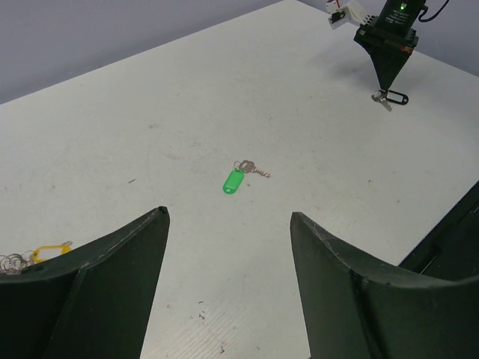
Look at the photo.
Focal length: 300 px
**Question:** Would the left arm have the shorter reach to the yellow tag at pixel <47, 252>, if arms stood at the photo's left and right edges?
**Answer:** yes

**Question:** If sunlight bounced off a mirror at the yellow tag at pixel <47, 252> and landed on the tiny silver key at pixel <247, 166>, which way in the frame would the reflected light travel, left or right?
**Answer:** right

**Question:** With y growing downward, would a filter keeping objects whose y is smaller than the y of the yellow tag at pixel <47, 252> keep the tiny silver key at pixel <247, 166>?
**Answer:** yes

